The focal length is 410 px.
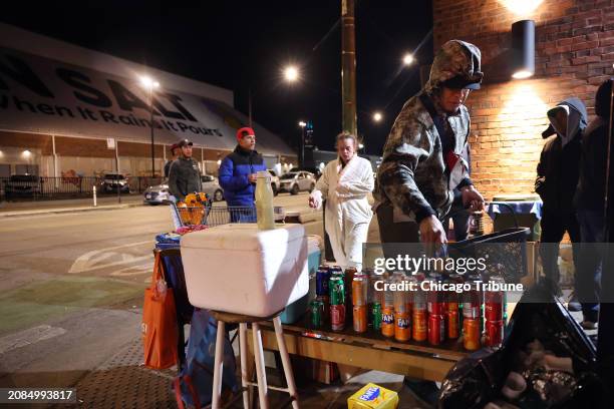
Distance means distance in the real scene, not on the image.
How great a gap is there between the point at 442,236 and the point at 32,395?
3259mm

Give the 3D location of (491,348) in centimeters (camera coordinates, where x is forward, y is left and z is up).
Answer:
(191, -85, -66)

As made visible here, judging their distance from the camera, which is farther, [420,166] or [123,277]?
[123,277]

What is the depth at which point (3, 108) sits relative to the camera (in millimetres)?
22797

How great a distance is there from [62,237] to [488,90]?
33.5ft

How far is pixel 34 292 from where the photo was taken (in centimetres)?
574

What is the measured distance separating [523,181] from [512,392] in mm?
5299

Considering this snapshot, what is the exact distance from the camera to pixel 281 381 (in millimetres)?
3230

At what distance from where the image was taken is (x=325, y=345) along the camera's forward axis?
2.43 m

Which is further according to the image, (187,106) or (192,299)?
(187,106)

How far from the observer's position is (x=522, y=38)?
5.84m

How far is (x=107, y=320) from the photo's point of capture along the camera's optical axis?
15.3 feet

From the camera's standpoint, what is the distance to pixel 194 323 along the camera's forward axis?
2727 millimetres

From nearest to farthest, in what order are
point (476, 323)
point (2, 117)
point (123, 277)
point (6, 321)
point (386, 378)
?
point (476, 323) < point (386, 378) < point (6, 321) < point (123, 277) < point (2, 117)

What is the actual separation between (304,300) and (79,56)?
36.1 metres

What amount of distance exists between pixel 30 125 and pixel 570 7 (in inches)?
1003

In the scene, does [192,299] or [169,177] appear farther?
[169,177]

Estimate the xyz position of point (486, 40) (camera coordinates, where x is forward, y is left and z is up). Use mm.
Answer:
(6441, -2782, 2548)

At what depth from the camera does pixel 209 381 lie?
2783 millimetres

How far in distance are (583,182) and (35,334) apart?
5.70 meters

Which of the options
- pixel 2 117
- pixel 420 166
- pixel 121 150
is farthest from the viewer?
pixel 121 150

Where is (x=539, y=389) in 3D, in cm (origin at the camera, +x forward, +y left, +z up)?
(172, -97, -77)

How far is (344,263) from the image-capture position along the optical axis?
4926mm
